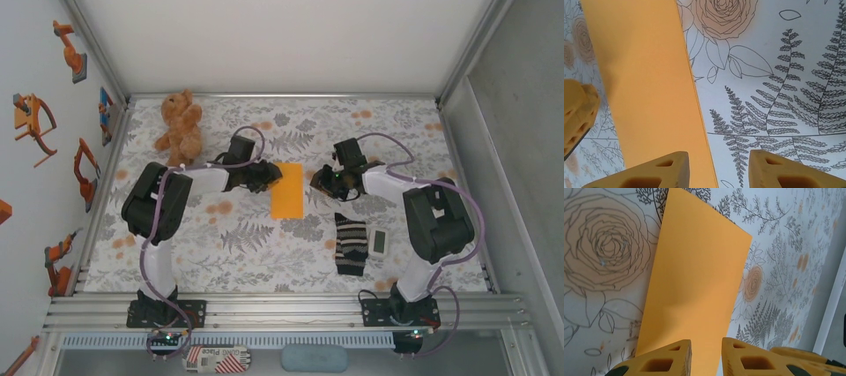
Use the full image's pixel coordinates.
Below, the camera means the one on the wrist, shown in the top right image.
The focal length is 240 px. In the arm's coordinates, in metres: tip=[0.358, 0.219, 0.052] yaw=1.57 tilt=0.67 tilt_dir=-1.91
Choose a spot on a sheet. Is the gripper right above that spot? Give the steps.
Sheet: at (640, 65)
Where the gripper would land: (761, 128)
Error right in the picture ≈ -0.094 m
Error up in the picture ≈ 0.023 m
Picture right, in the arm's axes = (cos(yaw), sin(yaw)) = (cos(1.57), sin(1.57)) = (0.001, 1.000)
Picture up, in the arm's axes = (-sin(yaw), cos(yaw)) = (-1.000, 0.001)
Move = error right × picture right + error up × picture up = -0.094 × (0.001, 1.000) + 0.023 × (-1.000, 0.001) = (-0.023, -0.094) m
New position = tip + move = (0.358, 0.219) + (-0.023, -0.094) = (0.335, 0.125) m
Length of the move = √((-0.023)² + (-0.094)²) = 0.097 m
Lined up (within 0.02 m)? 0.097 ≥ 0.02, so no
